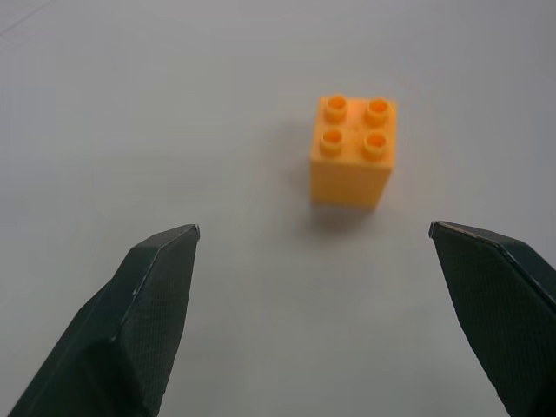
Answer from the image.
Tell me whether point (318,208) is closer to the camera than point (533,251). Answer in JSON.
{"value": false}
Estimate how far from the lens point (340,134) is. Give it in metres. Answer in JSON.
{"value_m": 0.132}
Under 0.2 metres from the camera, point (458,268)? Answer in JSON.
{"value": true}
